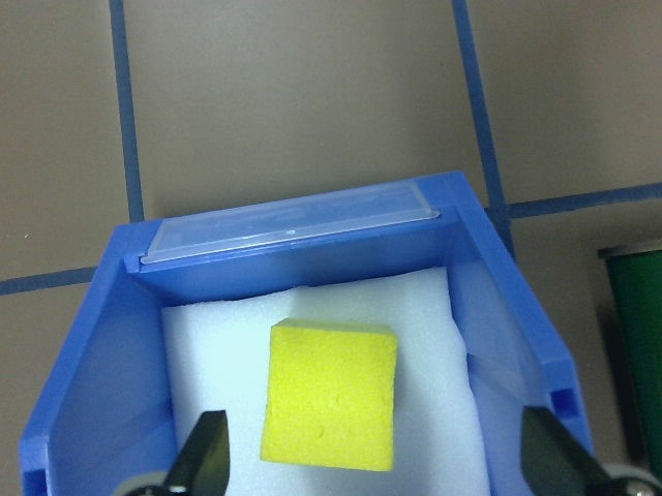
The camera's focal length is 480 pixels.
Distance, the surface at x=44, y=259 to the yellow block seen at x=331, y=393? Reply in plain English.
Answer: The Euclidean distance from the surface at x=44, y=259 to the yellow block seen at x=331, y=393 measures 9.1 inches.
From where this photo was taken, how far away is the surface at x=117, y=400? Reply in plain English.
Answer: Looking through the camera, the surface at x=117, y=400 is about 8.8 inches away.
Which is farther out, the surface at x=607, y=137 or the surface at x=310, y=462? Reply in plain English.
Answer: Seen from the camera, of the surface at x=607, y=137 and the surface at x=310, y=462 the further one is the surface at x=607, y=137.
